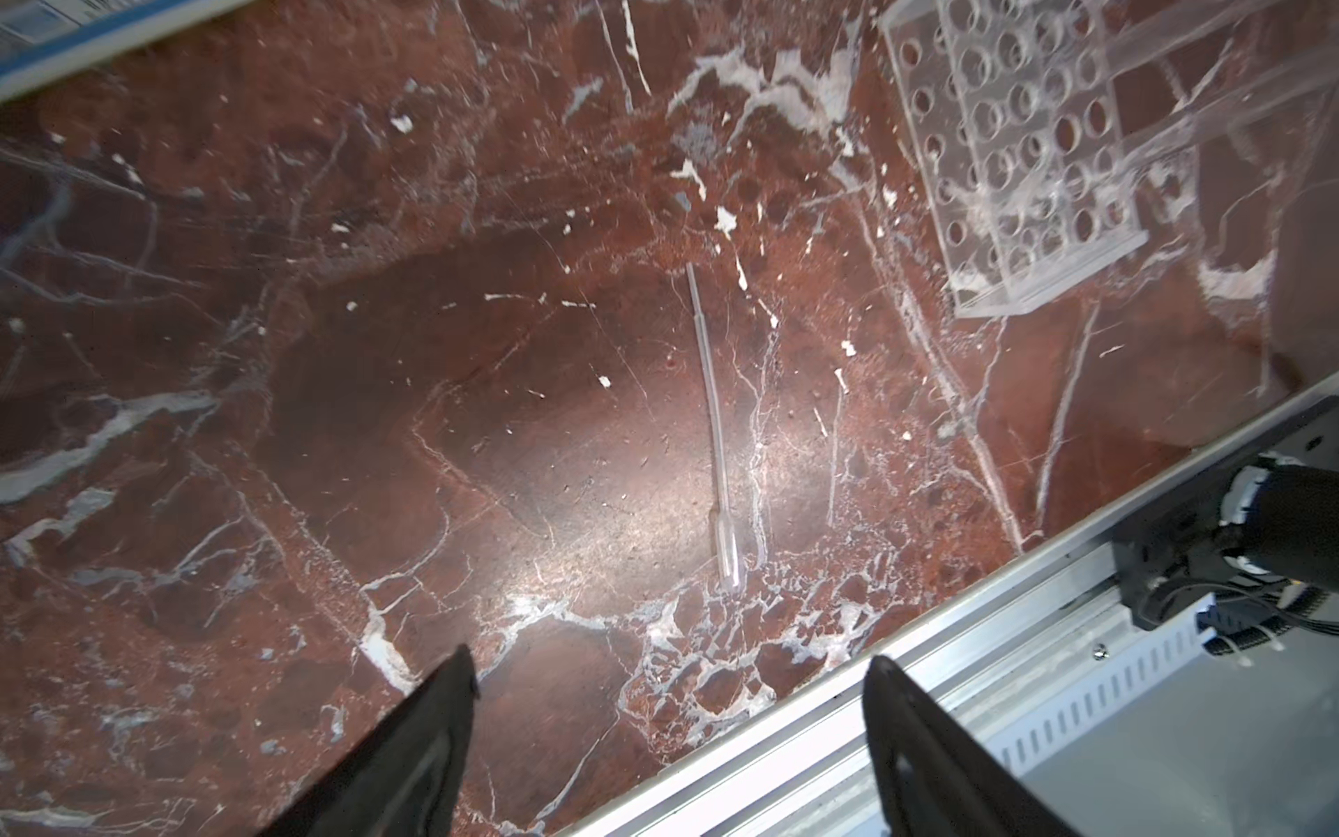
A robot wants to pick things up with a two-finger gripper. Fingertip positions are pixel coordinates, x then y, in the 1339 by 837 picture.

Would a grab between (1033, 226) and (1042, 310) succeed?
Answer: Yes

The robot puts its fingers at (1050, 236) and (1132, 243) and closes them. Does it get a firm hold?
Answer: No

